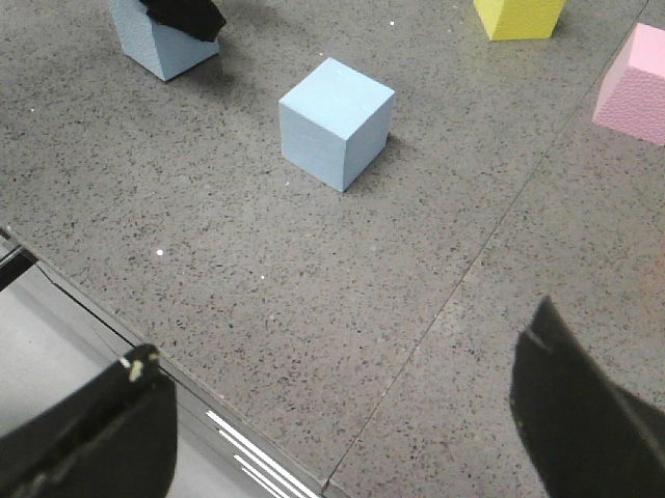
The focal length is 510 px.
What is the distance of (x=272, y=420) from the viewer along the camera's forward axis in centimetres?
29.5

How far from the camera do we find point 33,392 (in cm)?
106.6

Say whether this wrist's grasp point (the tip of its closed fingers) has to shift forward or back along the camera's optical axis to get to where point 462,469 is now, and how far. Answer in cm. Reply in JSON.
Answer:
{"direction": "forward", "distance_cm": 16.8}

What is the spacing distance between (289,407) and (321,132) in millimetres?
178

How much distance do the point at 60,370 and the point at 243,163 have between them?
3.015 feet

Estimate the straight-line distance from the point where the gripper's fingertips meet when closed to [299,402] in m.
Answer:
0.197

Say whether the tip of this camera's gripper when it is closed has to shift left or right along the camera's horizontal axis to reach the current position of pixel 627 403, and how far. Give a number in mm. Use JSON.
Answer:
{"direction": "right", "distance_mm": 45}

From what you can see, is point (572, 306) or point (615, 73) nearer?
point (572, 306)

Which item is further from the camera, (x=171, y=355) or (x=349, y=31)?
(x=349, y=31)

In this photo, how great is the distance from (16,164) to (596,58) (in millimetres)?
511

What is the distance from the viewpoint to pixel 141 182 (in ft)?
1.264

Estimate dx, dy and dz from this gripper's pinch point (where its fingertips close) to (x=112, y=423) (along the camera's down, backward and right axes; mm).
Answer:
(0, 27, -40)

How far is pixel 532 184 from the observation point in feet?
1.309

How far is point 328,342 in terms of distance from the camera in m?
0.321

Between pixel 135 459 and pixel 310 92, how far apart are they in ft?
0.982

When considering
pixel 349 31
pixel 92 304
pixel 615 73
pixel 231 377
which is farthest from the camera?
pixel 349 31

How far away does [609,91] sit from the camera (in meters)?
0.423

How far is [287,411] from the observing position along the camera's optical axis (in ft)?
0.977

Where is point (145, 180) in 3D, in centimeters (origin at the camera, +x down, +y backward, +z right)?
(-4.3, -38.6, -13.8)

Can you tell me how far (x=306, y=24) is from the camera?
0.499 metres

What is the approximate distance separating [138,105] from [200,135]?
0.209ft

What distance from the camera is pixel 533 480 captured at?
283 millimetres

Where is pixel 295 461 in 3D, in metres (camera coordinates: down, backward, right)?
(0.124, -0.284, -0.019)

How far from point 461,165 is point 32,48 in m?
0.392

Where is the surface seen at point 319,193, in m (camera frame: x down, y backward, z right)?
(-0.033, -0.385, -0.008)

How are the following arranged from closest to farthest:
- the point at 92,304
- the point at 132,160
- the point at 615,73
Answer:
the point at 92,304, the point at 132,160, the point at 615,73

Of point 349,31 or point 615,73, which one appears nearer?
point 615,73
